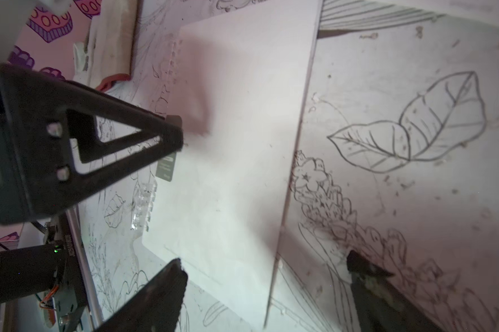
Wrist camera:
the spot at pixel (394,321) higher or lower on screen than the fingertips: lower
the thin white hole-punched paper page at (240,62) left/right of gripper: left
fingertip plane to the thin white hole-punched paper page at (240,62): 11.5 centimeters
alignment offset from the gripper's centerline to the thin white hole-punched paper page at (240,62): 2.3 centimeters to the left and 8.6 centimeters up
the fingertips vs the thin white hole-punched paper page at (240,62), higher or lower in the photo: lower
